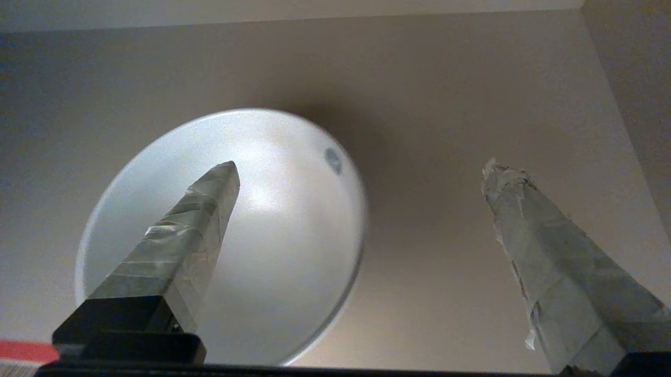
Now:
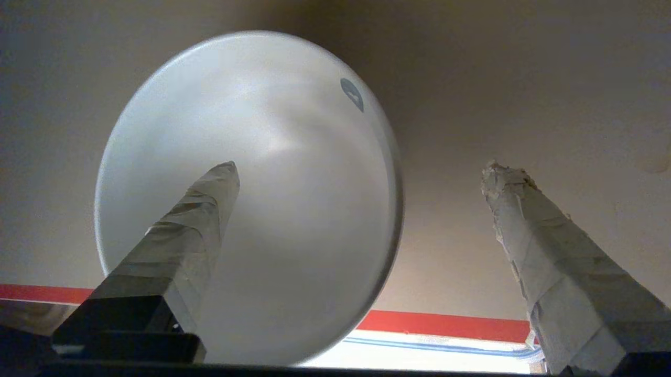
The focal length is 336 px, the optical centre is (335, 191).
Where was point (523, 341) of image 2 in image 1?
out of view
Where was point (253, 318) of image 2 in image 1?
[215, 353]
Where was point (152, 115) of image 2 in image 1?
[160, 161]
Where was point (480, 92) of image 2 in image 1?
[431, 185]
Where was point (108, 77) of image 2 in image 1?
[113, 140]
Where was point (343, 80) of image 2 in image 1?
[327, 150]
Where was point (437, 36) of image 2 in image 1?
[399, 143]
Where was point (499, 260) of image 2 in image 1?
[450, 325]
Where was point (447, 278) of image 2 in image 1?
[404, 341]
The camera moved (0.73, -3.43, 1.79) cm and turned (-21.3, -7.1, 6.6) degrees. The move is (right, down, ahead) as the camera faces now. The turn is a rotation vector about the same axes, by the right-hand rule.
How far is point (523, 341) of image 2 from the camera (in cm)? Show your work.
Match in image 1: out of view, so can't triangulate
Estimated depth: about 14.0 cm
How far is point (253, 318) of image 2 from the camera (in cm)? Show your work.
Match in image 1: (215, 353)
Lens distortion: small
Without the rotation = (215, 353) rotated by (21.3, 7.1, -6.6) degrees = (280, 223)
Shift in y = 223 - 318 = -95 px
Pixels from centre = 223 - 191 = 32 px
Depth = (focal length * move down - pixels from centre * move ahead) / shift = (336 * (-3.43) - 32 * 1.79) / (-95) = (-1152.48 - 57.28) / (-95) = -1209.76 / (-95) = 12.7 cm
